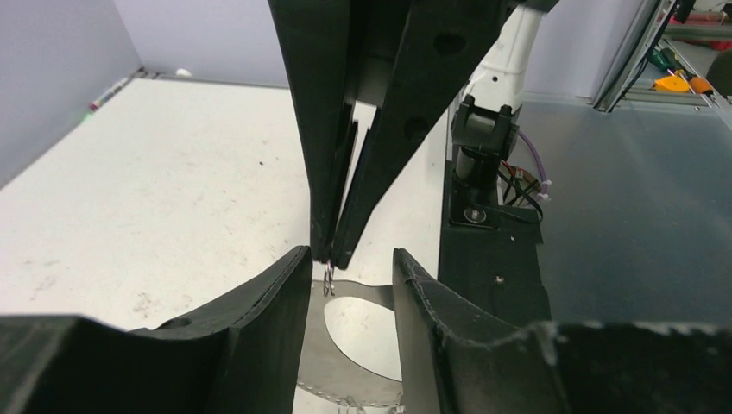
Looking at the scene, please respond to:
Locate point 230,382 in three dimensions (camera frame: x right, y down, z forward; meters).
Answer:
(-0.022, 0.029, 0.062)

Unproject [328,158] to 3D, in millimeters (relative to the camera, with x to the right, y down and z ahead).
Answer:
(-13, -19, 132)

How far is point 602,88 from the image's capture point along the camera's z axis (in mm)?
708

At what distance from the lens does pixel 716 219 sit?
0.537 meters

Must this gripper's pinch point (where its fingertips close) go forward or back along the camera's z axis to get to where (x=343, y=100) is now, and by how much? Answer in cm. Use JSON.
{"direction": "back", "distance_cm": 3.2}

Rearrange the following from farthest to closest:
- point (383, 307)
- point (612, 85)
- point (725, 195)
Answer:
point (612, 85)
point (725, 195)
point (383, 307)

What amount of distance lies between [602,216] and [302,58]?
0.573m

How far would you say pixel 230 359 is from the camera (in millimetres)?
61

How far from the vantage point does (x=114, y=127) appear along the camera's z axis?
28.11 inches

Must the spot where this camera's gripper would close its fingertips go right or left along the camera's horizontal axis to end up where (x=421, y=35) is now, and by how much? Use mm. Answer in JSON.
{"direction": "right", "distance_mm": 20}

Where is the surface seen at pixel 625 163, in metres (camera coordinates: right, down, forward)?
(0.440, -0.081, 0.622)

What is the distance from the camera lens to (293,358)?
111mm

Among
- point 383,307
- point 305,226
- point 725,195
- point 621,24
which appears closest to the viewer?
point 383,307

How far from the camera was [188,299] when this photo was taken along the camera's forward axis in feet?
1.501

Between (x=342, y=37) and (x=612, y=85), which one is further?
(x=612, y=85)

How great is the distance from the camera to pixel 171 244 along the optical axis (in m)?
0.517

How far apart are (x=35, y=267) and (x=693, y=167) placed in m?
1.005

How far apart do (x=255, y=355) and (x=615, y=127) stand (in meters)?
0.814

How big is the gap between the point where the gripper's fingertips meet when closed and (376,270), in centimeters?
33.9

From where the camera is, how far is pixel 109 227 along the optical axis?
1.773 feet

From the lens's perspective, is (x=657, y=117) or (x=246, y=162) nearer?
(x=246, y=162)

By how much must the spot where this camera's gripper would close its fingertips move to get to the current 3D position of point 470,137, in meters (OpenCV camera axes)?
(0.143, -0.113, 0.333)

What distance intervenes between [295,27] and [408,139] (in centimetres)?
4.8

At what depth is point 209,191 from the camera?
58.7 centimetres

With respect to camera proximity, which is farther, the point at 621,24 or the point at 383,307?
the point at 621,24

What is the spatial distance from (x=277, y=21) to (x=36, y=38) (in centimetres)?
83.4

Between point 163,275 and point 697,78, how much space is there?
113.3cm
